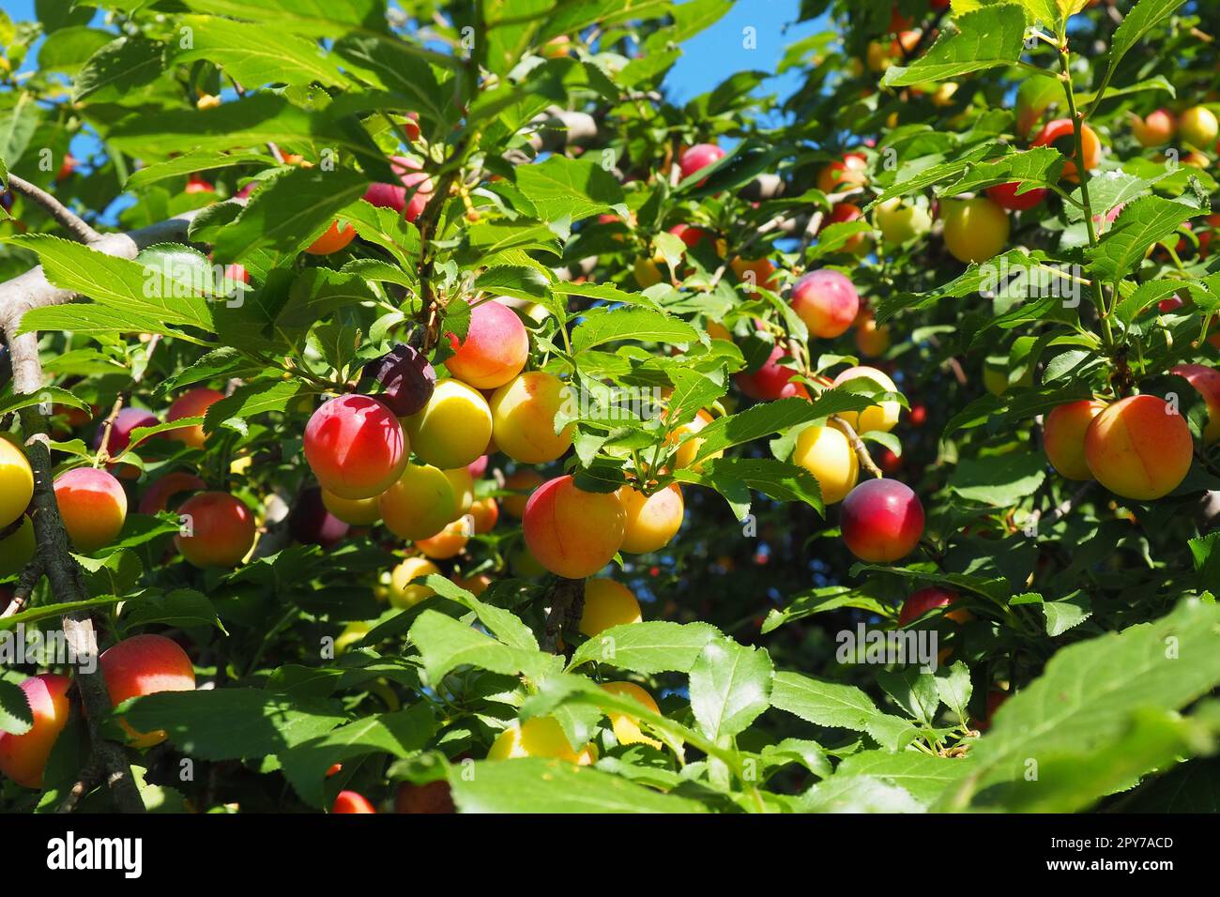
1. If I drew a straight line from the green leaf seen at <556, 790> to the yellow-red blushed plum seen at <145, 675>, how long would it be? Give it in centimetres. Round it. Write numbers in words.
Twenty centimetres
2. Width of the yellow-red blushed plum seen at <145, 675> please. Give it in centimetres. Round it. Write numbers in words.
Three centimetres
3. Could you check which is nearer to the camera, the yellow-red blushed plum seen at <145, 675> or the green leaf seen at <556, 790>?
The green leaf
